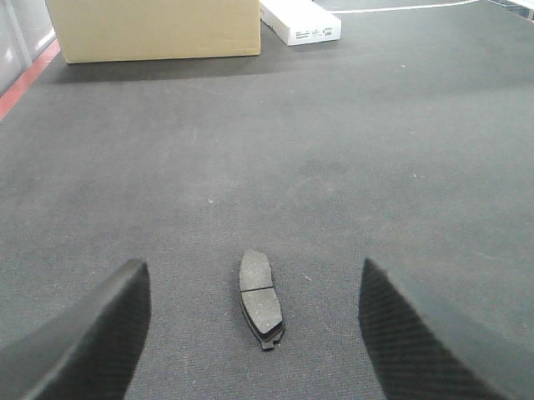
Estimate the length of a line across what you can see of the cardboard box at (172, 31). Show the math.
Physical size ≈ 44.3 cm
Edges: (56, 31), (259, 31)
Size in the image = 259 − 56 = 203 px
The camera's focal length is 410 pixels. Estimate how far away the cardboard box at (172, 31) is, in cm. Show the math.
Depth = focal length × physical size ÷ size in the image = 410 × 44.3 ÷ 203 = 89.5 cm
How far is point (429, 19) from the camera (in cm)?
115.5
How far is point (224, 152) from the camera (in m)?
0.626
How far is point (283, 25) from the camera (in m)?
1.035
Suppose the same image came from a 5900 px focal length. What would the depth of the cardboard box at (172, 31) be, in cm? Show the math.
Depth = focal length × physical size ÷ size in the image = 5900 × 44.3 ÷ 203 = 1287.5 cm
